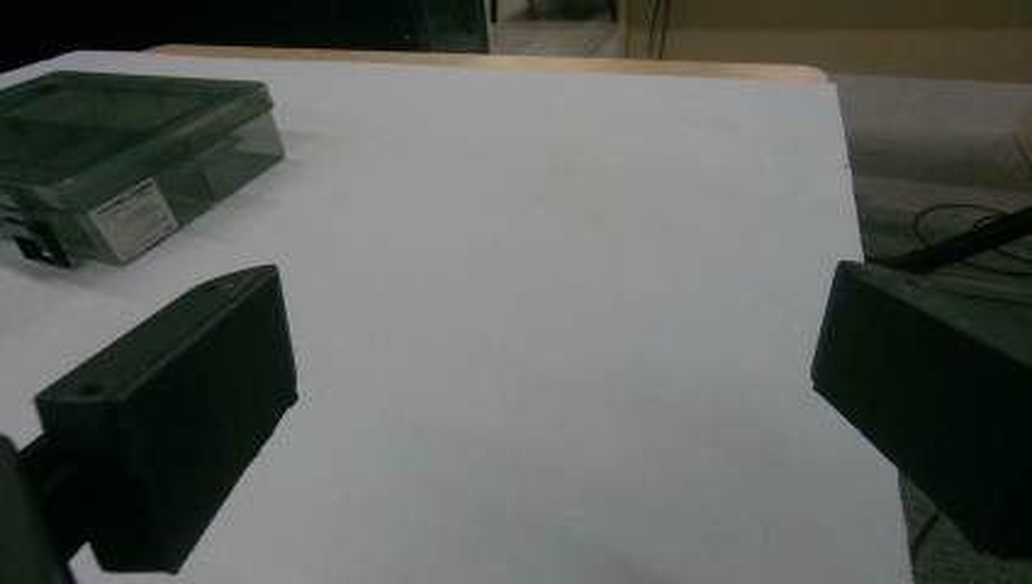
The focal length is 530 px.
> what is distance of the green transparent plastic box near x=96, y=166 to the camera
24.0 cm.
